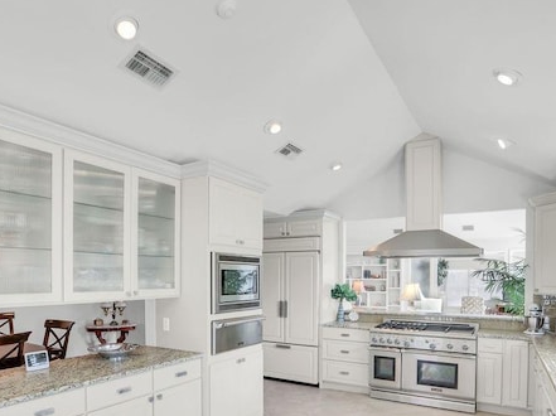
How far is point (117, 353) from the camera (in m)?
3.00
